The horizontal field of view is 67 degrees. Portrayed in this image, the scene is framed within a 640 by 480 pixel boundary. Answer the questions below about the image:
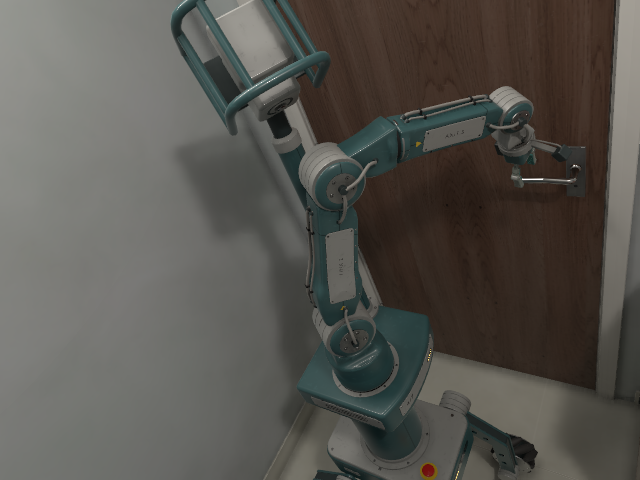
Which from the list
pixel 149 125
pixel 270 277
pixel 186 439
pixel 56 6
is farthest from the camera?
pixel 270 277

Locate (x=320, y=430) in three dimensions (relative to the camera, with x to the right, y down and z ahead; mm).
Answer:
(2, 795, 2002)

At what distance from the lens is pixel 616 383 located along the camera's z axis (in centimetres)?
164.4

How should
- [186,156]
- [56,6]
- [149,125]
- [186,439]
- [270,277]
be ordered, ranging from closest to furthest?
[56,6] → [149,125] → [186,156] → [186,439] → [270,277]

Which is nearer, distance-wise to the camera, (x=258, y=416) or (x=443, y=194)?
(x=443, y=194)

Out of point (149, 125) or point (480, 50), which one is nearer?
point (480, 50)

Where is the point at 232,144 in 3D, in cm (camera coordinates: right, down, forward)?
(-27.8, -30.3, 152.4)

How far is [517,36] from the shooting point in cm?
99.2

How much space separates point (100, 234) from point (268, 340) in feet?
2.593

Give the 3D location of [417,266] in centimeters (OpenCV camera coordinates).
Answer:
(34.7, 9.4, 170.5)

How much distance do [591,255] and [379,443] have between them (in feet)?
2.519

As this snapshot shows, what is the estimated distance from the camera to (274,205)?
1726 mm

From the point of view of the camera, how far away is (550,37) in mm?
964

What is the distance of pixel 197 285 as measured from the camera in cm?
146.4

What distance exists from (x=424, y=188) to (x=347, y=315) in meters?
0.588

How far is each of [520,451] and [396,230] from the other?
82.5 centimetres

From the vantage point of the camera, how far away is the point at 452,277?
5.437ft

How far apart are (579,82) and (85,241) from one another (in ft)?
3.824

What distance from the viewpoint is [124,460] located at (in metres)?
1.311

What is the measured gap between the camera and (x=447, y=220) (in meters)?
1.470

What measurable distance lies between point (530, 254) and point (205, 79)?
107.0 cm

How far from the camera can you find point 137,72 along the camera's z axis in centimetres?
122.3

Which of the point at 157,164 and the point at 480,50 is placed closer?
the point at 480,50
